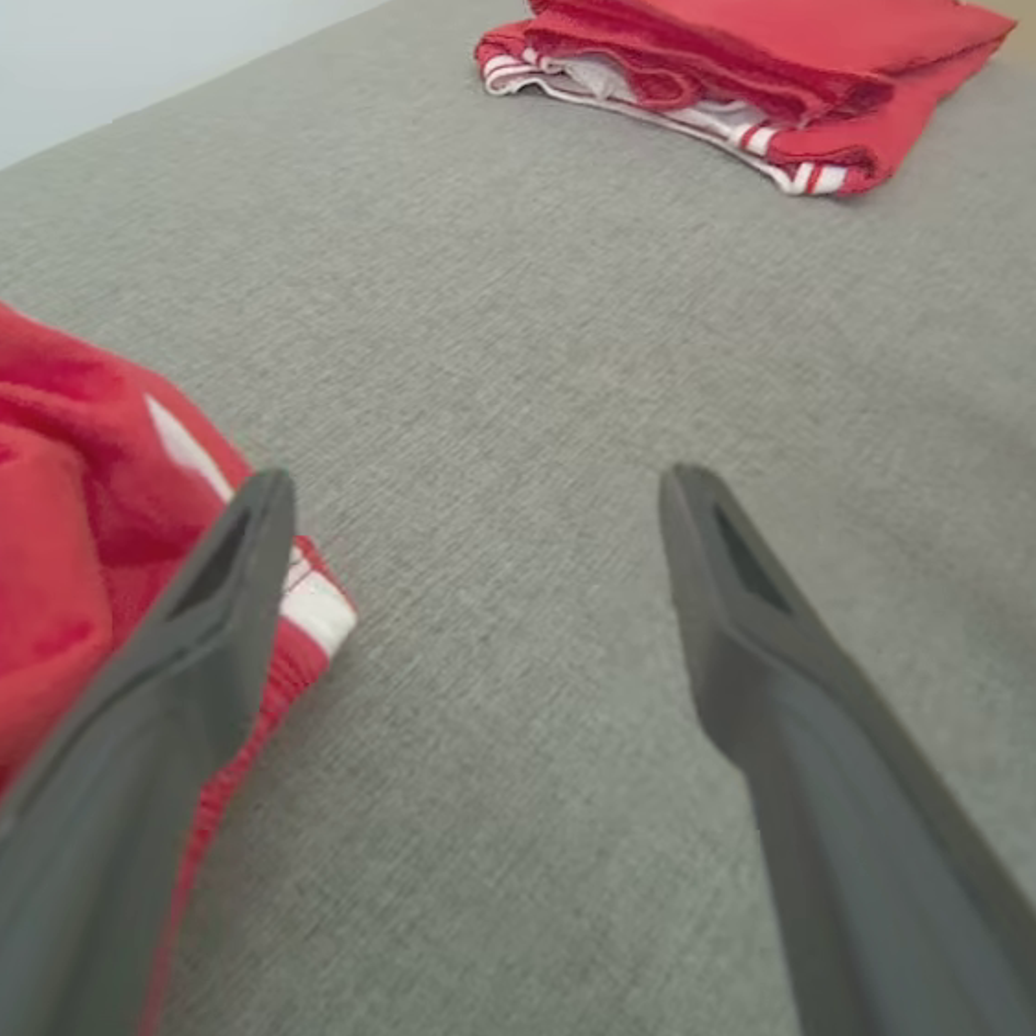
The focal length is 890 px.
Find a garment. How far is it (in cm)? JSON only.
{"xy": [788, 61], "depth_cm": 31.6}
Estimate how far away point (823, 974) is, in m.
0.07
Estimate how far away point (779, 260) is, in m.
0.29
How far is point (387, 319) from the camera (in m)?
0.26
